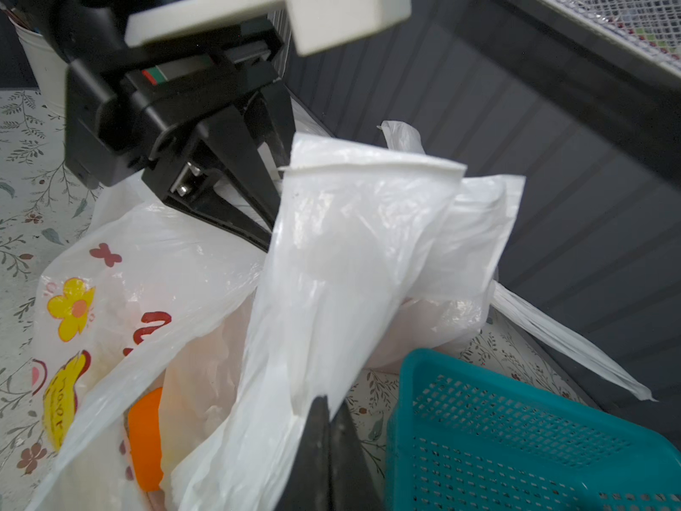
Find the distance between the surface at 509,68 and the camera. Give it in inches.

Depth: 16.9in.

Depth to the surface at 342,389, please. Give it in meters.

About 0.081m.

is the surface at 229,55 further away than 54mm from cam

yep

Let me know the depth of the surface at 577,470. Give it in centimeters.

37.1cm from the camera.

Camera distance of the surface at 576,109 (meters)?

Around 0.393m.

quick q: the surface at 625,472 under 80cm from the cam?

yep

